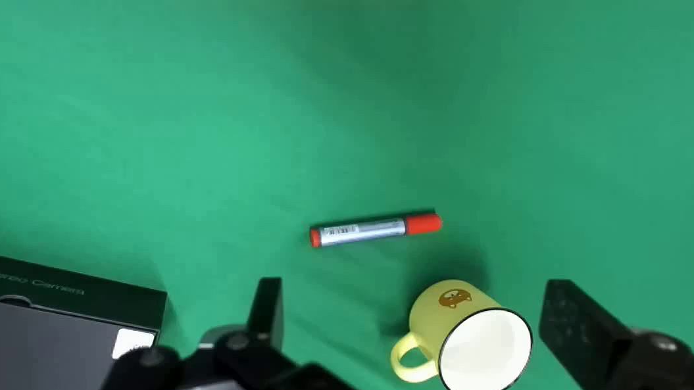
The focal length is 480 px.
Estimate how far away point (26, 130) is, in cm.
37.3
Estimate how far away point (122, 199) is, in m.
0.405
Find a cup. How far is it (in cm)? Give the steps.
Pixel: (470, 334)
Opposite edges: (409, 319), (521, 372)
Size in the image = √((521 - 409)² + (372 - 319)²) = 124 px
True size ≈ 11.5 cm
Distance = focal length × true size / size in the image = 480 × 11.5 / 124 = 44.5 cm
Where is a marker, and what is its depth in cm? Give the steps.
Pixel: (425, 222)
Opposite edges: (311, 238), (441, 221)
Size in the image = √((441 - 311)² + (238 - 221)²) = 131 px
True size ≈ 12.9 cm
Distance = focal length × true size / size in the image = 480 × 12.9 / 131 = 47.3 cm
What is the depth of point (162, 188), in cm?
41.0
